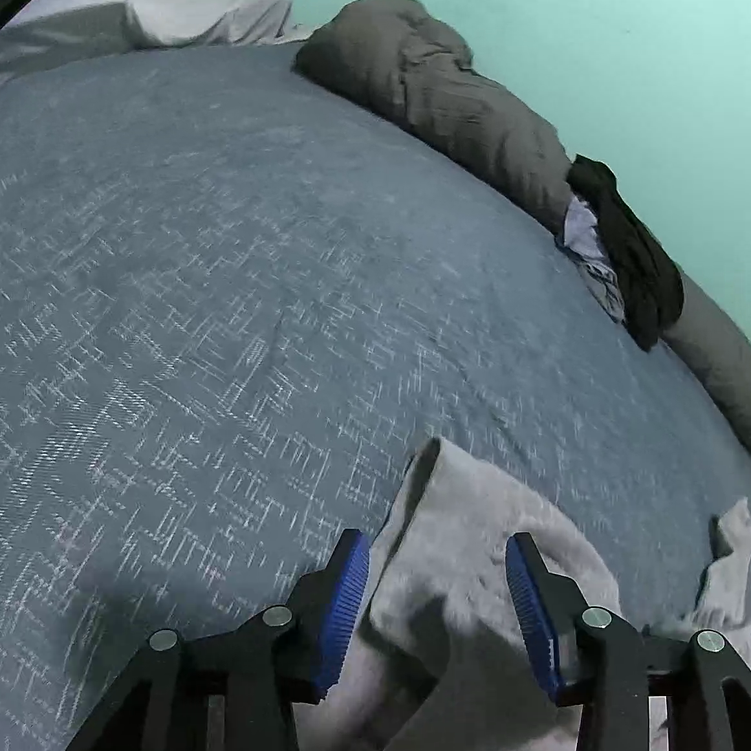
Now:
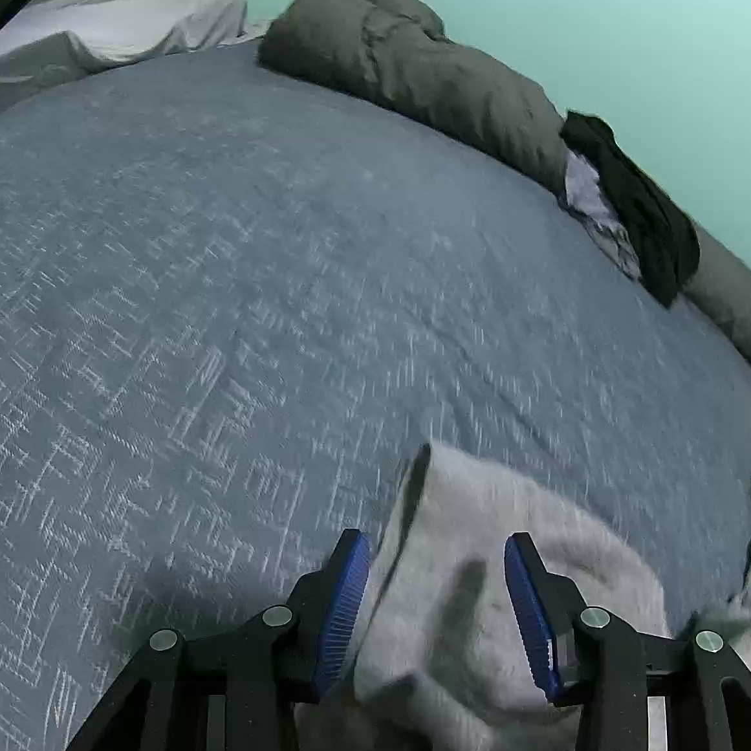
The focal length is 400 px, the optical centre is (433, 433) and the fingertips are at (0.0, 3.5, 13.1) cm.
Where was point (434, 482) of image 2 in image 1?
[441, 468]
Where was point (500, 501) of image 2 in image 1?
[493, 492]
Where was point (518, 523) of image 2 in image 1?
[500, 511]
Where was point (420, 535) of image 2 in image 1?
[421, 511]
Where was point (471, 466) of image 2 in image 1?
[470, 461]
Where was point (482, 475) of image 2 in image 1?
[478, 469]
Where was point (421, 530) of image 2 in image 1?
[427, 506]
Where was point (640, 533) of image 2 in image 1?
[600, 545]
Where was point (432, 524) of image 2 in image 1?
[432, 503]
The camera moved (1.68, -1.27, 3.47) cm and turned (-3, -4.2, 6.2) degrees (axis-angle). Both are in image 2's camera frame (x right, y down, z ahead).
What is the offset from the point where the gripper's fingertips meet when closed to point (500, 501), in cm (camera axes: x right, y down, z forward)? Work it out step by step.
In image 1: (493, 492)
Lens distortion: small
Corrected for the turn = (493, 492) rotated by (3, 4.2, -6.2) degrees = (528, 463)
Disparity in y = 463 - 501 = -38 px
Pixels from centre = 463 - 433 = 30 px
Depth = (focal length * move down - pixels from centre * move ahead) / disparity = (400 * (-1.27) - 30 * 3.47) / (-38) = (-508 - 104.1) / (-38) = -612.1 / (-38) = 16.1 cm
Right of the camera = (x - centre x) * depth / focal length = (500 - 433) * 16.1 / 400 = 2.7 cm
Down from the camera = (y - centre y) * depth / focal length = (501 - 433) * 16.1 / 400 = 2.7 cm
Offset = (right, down, depth) - fingertips = (2.7, 2.7, 16.1) - (0.0, 3.5, 13.1) = (2.7, -0.8, 3.0) cm
Between the fingers? no
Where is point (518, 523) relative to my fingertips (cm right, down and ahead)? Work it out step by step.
In image 1: (500, 511)
Lens distortion: small
Corrected for the turn = (500, 511) rotated by (3, 4.2, -6.2) degrees = (537, 481)
Disparity in y = 481 - 523 = -42 px
Pixels from centre = 481 - 433 = 48 px
Depth = (focal length * move down - pixels from centre * move ahead) / disparity = (400 * (-1.27) - 48 * 3.47) / (-42) = (-508 - 166.56) / (-42) = -674.56 / (-42) = 16.1 cm
Right of the camera = (x - centre x) * depth / focal length = (518 - 433) * 16.1 / 400 = 3.4 cm
Down from the camera = (y - centre y) * depth / focal length = (523 - 433) * 16.1 / 400 = 3.6 cm
Offset = (right, down, depth) - fingertips = (3.4, 3.6, 16.1) - (0.0, 3.5, 13.1) = (3.4, 0.1, 3.0) cm
Between the fingers? no
